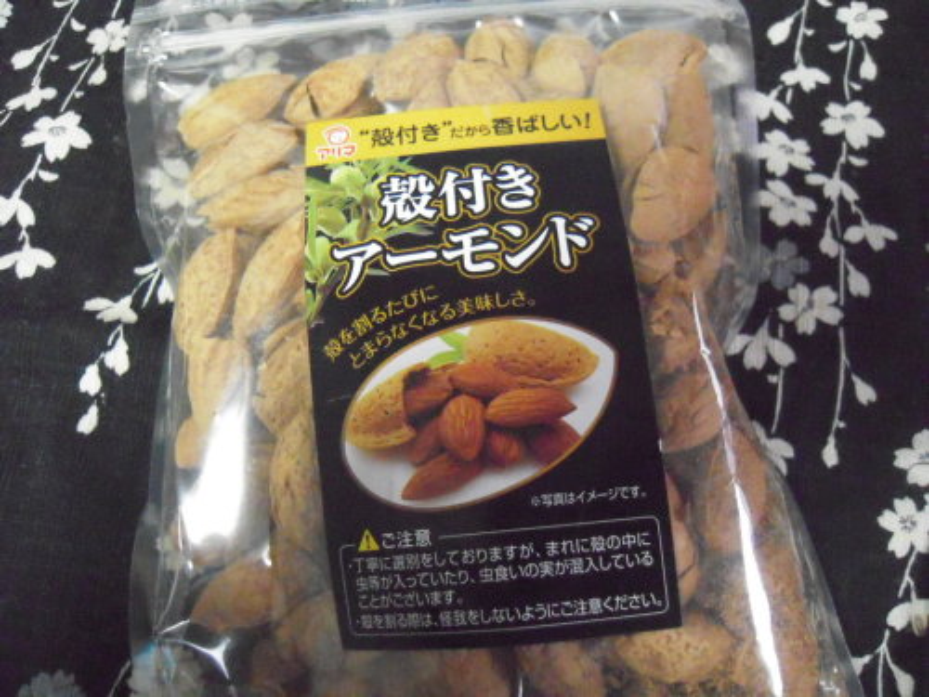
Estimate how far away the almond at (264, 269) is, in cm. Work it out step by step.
Edge pixels: (304, 220), (232, 331)
Actual span ≈ 3.9 cm
Span in pixels = sqrt((304 - 232)^2 + (331 - 220)^2) = 132 px
Focal length ≈ 750 px
Distance from the camera = focal length * actual span / span in pixels = 750 * 3.9 / 132 = 22.2 cm
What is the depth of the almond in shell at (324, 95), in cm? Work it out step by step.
Edge pixels: (284, 118), (376, 55)
Actual span ≈ 3.3 cm
Span in pixels = sqrt((376 - 284)^2 + (118 - 55)^2) = 112 px
Distance from the camera = focal length * actual span / span in pixels = 750 * 3.3 / 112 = 22.1 cm
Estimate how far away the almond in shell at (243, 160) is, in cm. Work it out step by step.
Edge pixels: (188, 180), (297, 132)
Actual span ≈ 3.7 cm
Span in pixels = sqrt((297 - 188)^2 + (180 - 132)^2) = 119 px
Distance from the camera = focal length * actual span / span in pixels = 750 * 3.7 / 119 = 23.3 cm
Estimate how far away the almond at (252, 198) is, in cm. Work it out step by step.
Edge pixels: (201, 214), (304, 175)
Actual span ≈ 3.2 cm
Span in pixels = sqrt((304 - 201)^2 + (214 - 175)^2) = 110 px
Distance from the camera = focal length * actual span / span in pixels = 750 * 3.2 / 110 = 21.8 cm
